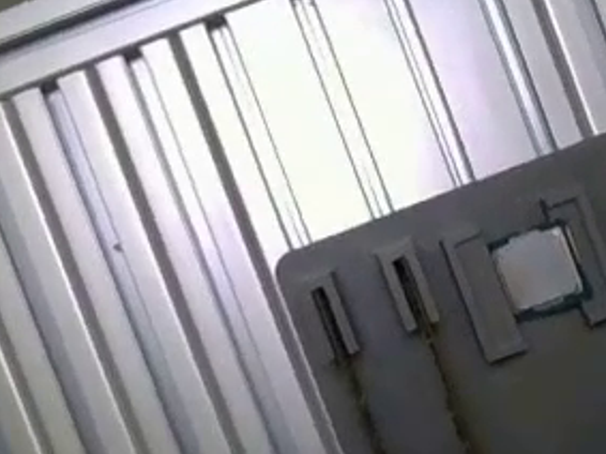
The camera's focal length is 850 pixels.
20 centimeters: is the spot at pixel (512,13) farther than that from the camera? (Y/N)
Y

